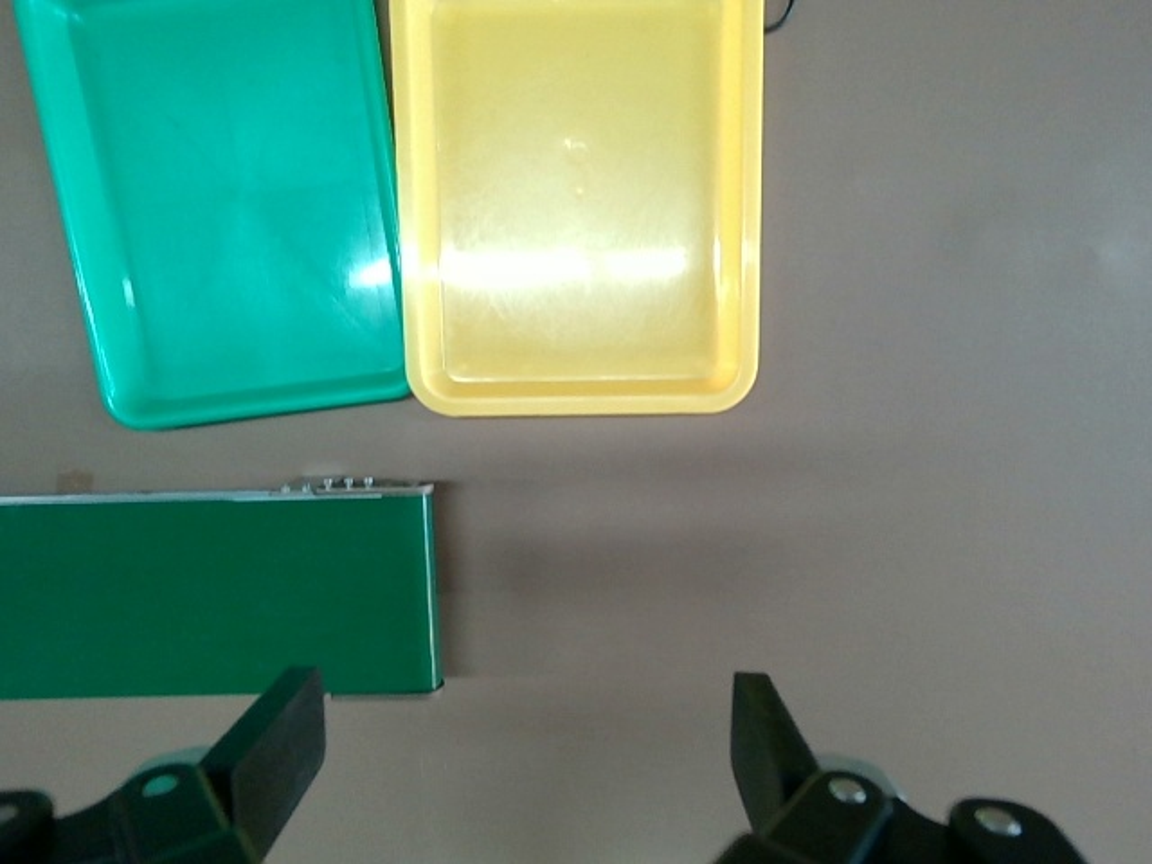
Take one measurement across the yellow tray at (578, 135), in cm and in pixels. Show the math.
Real size ≈ 26.3 cm
Edge pixels: (400, 207), (758, 207)
Size in the image = 758 − 400 = 358 px
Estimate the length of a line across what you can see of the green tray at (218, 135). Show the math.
Real size ≈ 24.5 cm
Edge pixels: (64, 217), (392, 175)
Size in the image = √((392 − 64)² + (217 − 175)²) = 331 px
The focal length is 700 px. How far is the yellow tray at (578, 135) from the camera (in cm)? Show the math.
Depth = focal length × real size / size in the image = 700 × 26.3 / 358 = 51.4 cm
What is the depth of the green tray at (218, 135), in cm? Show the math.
Depth = focal length × real size / size in the image = 700 × 24.5 / 331 = 51.8 cm
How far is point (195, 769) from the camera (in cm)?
11.3
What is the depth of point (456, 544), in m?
0.57
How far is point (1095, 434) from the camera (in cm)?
55.9
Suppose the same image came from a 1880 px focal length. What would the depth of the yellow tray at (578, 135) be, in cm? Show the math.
Depth = focal length × real size / size in the image = 1880 × 26.3 / 358 = 138.1 cm
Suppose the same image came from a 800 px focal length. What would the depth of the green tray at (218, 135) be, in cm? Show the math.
Depth = focal length × real size / size in the image = 800 × 24.5 / 331 = 59.2 cm
